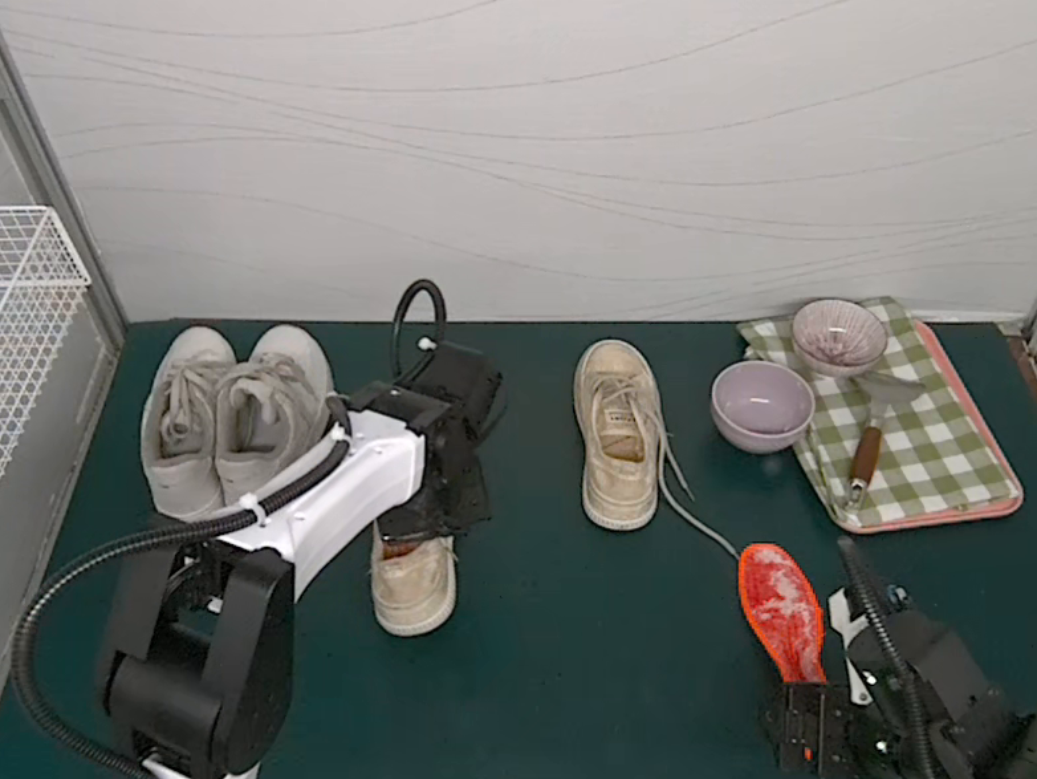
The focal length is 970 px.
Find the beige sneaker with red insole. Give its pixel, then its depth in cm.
(615, 382), 107.9 cm
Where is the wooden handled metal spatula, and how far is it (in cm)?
(885, 396), 113.6 cm
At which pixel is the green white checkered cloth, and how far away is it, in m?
(913, 463), 1.096 m
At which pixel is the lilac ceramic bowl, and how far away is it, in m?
(759, 405), 1.125 m
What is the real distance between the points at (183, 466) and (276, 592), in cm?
51.7
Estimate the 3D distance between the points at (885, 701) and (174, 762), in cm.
43.2
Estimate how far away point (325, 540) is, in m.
0.591
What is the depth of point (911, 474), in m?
1.090
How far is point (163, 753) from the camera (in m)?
0.536
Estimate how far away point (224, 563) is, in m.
0.548
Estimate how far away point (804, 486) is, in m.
1.074
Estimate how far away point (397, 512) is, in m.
0.684
